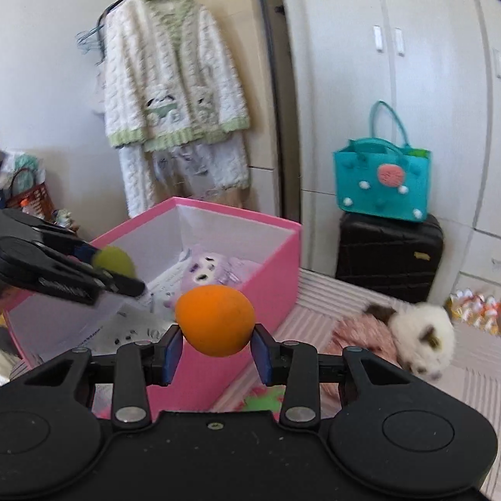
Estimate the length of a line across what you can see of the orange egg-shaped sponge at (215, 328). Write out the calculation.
Real size ≈ 3.5 cm
Opposite edges: (215, 284), (215, 356)
Size in the image = 356 - 284 = 72 px
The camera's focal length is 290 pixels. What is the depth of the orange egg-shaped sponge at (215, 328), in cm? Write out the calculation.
Distance = focal length * real size / size in the image = 290 * 3.5 / 72 = 14.1 cm
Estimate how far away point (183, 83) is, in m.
0.902
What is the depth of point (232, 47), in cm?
96.8
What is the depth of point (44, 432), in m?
0.044
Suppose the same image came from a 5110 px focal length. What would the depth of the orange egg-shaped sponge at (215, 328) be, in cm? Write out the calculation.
Distance = focal length * real size / size in the image = 5110 * 3.5 / 72 = 248.4 cm
